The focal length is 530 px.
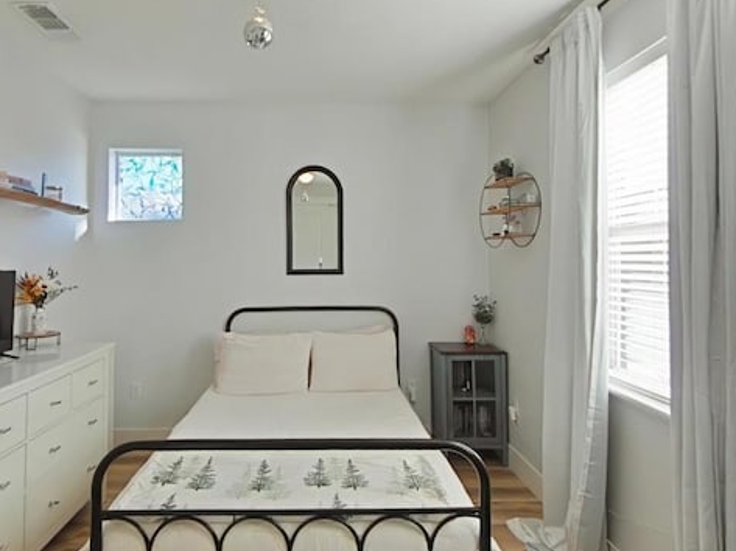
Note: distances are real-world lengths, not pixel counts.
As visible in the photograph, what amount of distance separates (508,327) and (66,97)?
3.52m

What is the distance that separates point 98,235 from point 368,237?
2.08 meters

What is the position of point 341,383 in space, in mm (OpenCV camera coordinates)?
(-188, 723, 3568)

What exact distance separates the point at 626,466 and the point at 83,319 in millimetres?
3590

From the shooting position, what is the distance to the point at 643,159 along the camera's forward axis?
236 centimetres

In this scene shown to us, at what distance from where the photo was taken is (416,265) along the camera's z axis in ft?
13.6

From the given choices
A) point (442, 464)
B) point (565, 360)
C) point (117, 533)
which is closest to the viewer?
point (117, 533)

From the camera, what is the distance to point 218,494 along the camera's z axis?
1.84 meters

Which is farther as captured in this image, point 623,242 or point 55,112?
point 55,112

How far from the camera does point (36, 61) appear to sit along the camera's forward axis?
3.03 meters

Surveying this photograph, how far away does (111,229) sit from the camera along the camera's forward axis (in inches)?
153

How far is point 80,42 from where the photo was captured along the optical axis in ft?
9.15

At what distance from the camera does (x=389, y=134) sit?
4.12 meters

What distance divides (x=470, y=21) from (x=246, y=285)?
2.40m

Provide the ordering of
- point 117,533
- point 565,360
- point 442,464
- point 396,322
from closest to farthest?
point 117,533, point 442,464, point 565,360, point 396,322

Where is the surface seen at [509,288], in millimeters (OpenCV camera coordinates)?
(990, 87, 3835)

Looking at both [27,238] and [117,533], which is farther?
[27,238]

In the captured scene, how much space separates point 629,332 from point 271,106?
291cm

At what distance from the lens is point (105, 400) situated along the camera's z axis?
312cm

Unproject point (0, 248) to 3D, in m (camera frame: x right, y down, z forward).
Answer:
(-2.08, -0.15, 2.79)

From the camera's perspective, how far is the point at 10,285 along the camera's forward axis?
264 cm

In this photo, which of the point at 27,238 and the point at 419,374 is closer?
the point at 27,238

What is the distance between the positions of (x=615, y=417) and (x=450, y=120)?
2.53 m
